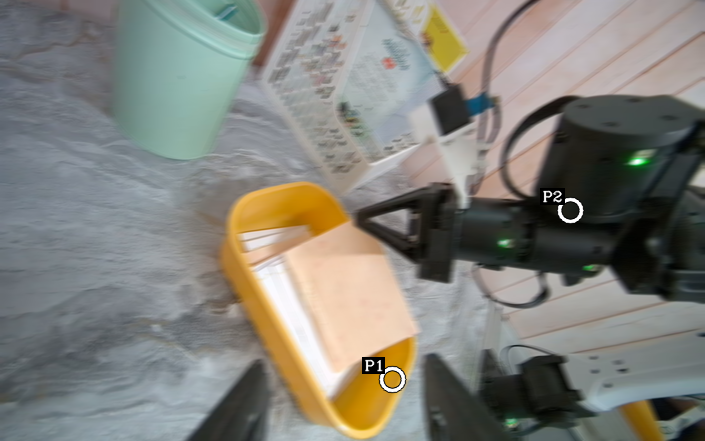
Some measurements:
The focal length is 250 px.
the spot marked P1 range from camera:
0.266 meters
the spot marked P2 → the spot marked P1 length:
0.218 meters
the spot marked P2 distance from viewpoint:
0.168 meters
